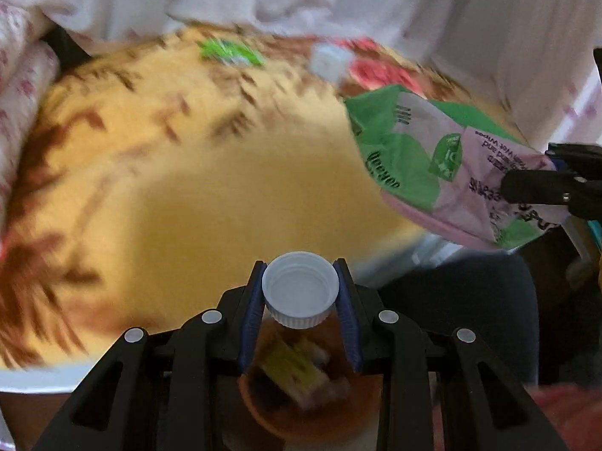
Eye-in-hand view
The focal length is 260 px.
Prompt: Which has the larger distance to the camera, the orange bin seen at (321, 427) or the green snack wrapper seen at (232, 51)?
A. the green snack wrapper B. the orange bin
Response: A. the green snack wrapper

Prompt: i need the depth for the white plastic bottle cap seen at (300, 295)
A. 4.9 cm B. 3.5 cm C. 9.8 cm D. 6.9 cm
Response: C. 9.8 cm

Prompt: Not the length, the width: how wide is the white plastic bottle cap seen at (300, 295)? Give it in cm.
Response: 3.0 cm.

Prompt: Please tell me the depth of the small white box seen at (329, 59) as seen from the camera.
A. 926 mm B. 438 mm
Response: B. 438 mm

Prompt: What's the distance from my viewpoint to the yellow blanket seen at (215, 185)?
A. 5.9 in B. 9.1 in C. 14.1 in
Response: B. 9.1 in

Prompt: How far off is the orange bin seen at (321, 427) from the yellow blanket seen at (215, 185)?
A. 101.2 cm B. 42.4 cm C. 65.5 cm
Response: B. 42.4 cm

